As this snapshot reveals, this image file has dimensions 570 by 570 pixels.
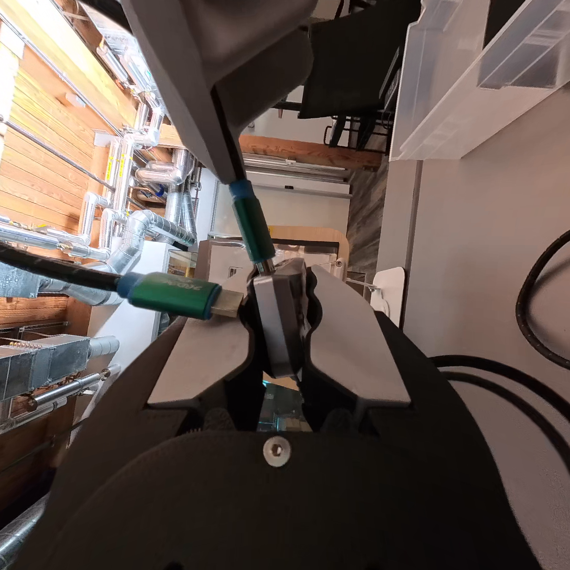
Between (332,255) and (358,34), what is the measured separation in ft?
3.113

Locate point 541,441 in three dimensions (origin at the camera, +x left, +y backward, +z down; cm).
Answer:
(-22.1, -20.6, 13.5)

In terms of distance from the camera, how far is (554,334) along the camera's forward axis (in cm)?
20.8

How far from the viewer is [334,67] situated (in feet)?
2.855

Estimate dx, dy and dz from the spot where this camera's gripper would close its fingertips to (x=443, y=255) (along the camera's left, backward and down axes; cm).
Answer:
(-24.7, -22.8, -3.6)

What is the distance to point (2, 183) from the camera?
6.665ft

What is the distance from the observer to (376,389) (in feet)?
0.215

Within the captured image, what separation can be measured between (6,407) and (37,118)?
8.310ft

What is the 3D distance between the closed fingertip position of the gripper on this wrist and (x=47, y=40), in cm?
303.7

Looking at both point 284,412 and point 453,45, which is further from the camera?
point 284,412

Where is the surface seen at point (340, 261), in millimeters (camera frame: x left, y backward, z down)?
(-107, -464, -46)

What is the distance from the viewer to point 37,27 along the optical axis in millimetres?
1712

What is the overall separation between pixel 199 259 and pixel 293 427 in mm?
4009

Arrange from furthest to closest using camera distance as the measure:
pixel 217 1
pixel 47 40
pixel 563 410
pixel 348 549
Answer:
pixel 47 40 > pixel 563 410 > pixel 217 1 > pixel 348 549

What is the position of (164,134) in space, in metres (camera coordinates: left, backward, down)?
(1.445, -2.871, -1.809)

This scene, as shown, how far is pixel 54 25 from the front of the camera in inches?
70.02

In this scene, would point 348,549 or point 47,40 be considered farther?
point 47,40

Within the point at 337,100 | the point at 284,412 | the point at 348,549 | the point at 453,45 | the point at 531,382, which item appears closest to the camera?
the point at 348,549

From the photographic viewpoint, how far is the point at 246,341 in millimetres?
80

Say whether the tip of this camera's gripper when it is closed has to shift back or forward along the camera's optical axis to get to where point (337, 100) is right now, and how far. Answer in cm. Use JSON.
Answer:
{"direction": "forward", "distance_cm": 69.6}

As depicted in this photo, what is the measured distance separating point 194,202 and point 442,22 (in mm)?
4326

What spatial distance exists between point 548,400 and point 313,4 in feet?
1.031

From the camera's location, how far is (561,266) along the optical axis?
0.688 feet

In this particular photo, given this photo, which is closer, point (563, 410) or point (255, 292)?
point (255, 292)

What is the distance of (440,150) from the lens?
343 mm

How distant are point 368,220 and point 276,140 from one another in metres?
1.493

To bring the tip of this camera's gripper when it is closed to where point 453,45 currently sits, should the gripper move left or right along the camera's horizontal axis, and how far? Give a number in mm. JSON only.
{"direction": "right", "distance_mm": 256}
